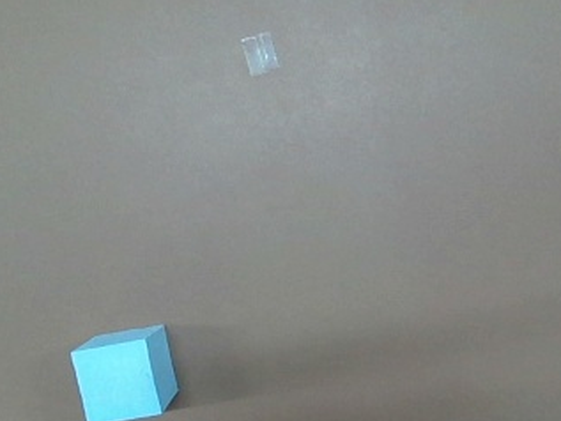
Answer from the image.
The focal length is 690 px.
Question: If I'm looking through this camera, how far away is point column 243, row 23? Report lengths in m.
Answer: 0.559

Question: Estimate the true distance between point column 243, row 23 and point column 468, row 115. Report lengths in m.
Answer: 0.193

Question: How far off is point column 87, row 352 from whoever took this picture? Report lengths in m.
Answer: 0.519

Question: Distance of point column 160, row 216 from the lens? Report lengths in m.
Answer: 0.574

